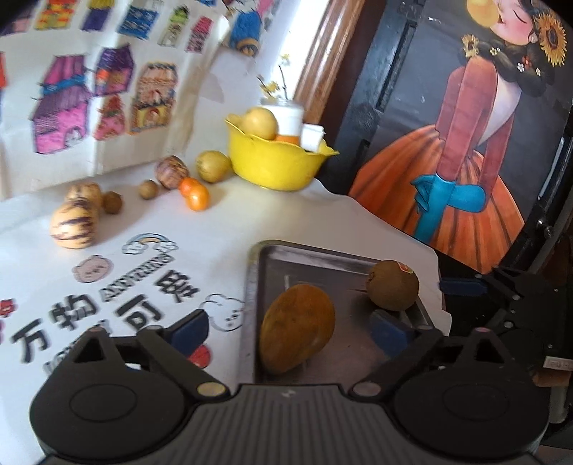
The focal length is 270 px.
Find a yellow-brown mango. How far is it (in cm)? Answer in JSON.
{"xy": [296, 327], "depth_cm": 17.5}
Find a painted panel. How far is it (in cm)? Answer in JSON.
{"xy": [465, 143], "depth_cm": 60.6}
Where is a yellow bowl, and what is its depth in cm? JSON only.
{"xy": [275, 162], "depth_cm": 41.0}
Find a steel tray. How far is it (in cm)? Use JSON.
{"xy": [322, 259], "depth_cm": 32.0}
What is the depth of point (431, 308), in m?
0.309
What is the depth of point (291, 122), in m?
0.414
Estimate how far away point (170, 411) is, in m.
0.047
